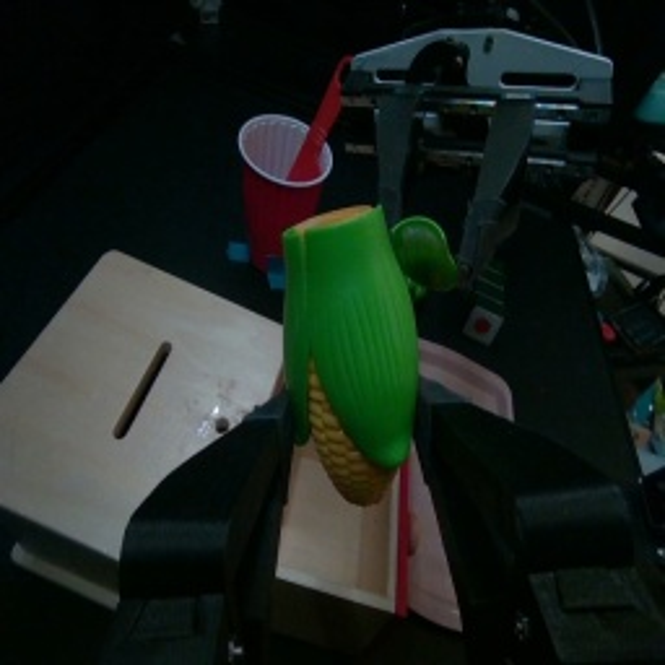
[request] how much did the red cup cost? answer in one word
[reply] unknown
[request] The green husk at (351,300) closer than the spot at pixel (531,81)? Answer in JSON.
[reply] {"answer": true}
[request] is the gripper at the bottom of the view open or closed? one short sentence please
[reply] it's partly open, with its fingers apart on either side of an object.
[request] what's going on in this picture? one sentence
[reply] a black gripper holds a toy corn cob with a green husk above a dark table with a wooden box, a pink tray and a red cup, while another gripper sits in the background.
[request] Give me the depth of the spot at pixel (219,274). [m] Round it. Answer in JSON.
[reply] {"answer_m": 0.44}
